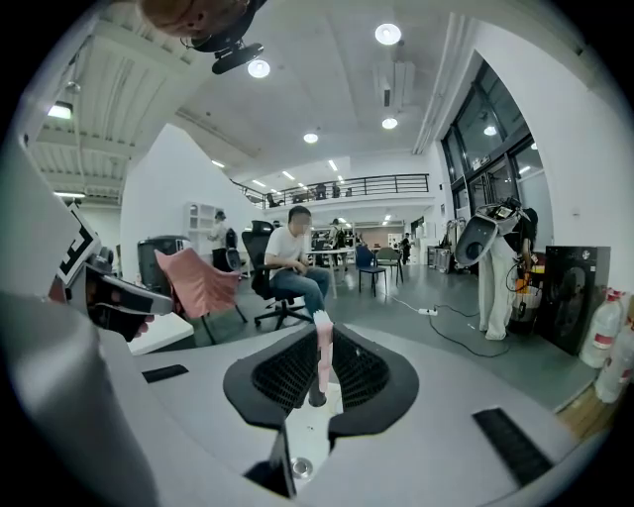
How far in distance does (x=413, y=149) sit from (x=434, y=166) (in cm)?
121.9

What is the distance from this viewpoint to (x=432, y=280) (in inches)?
110.69

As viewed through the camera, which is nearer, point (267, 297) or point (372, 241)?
point (267, 297)

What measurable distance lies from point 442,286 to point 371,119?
538.0 centimetres

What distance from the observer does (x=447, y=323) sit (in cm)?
122.6

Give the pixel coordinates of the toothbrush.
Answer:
[325,358]

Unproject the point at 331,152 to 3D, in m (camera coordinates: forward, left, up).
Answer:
(5.493, -0.278, 4.161)

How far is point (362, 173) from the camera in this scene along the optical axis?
18.112 feet

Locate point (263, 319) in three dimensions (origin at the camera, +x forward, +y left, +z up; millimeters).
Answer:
(1605, 727, -789)

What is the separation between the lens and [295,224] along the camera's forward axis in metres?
1.370

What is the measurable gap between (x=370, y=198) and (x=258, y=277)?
5136 millimetres

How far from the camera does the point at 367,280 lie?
324.0 centimetres

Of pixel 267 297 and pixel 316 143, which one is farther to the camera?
pixel 316 143

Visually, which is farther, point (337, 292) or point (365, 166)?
point (365, 166)

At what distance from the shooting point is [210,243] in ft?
9.794

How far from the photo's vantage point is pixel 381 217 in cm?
593.4

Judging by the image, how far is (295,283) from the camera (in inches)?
48.57

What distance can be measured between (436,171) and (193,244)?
720.6 cm
